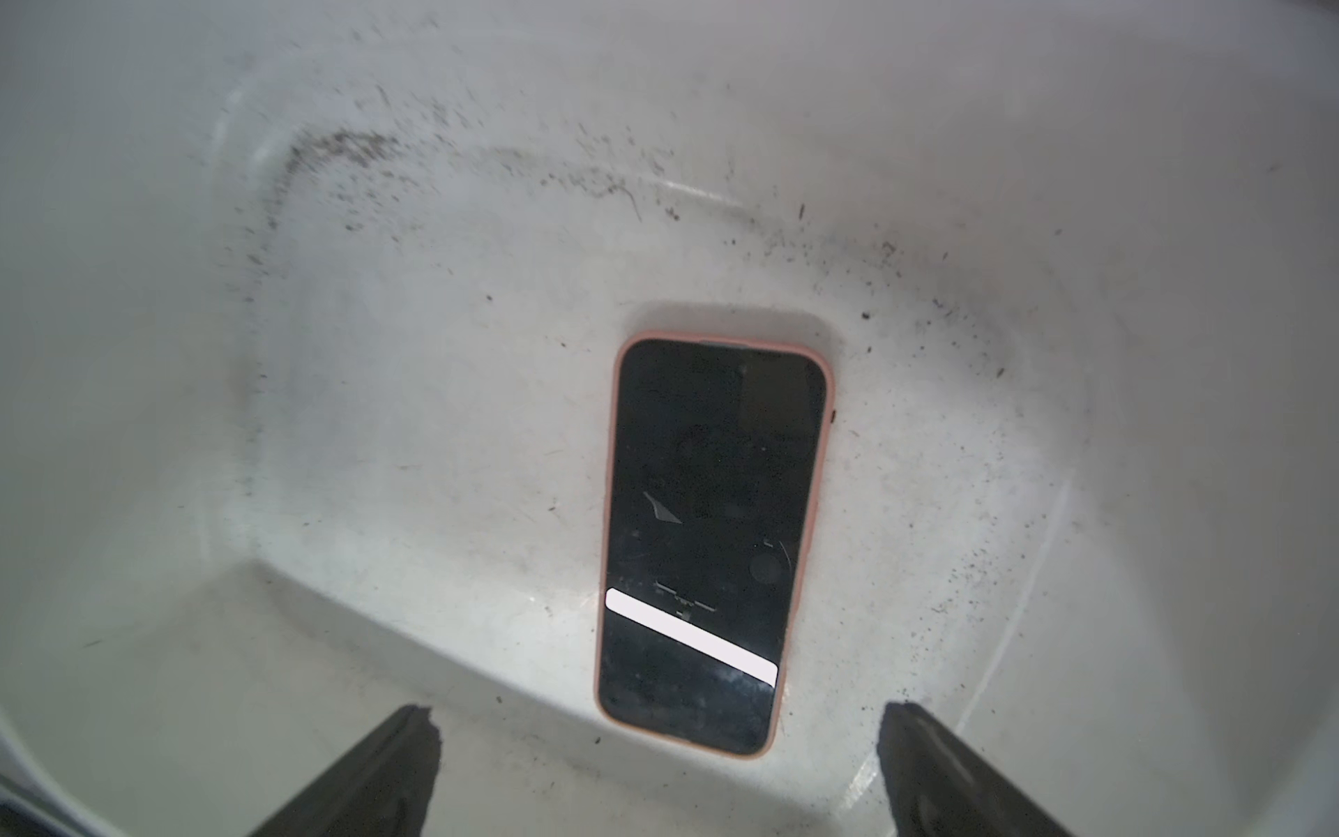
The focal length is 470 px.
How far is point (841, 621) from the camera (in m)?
0.175
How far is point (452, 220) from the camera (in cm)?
17.4
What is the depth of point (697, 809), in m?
0.207
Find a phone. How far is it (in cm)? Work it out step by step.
Pixel: (715, 543)
Endpoints: (687, 743), (728, 342)
Apparent span = sqrt((728 - 687)^2 + (743 - 342)^2) = 403 px
True span ≈ 15.6 cm
Depth = focal length * true span / apparent span = 470 * 15.6 / 403 = 18.2 cm
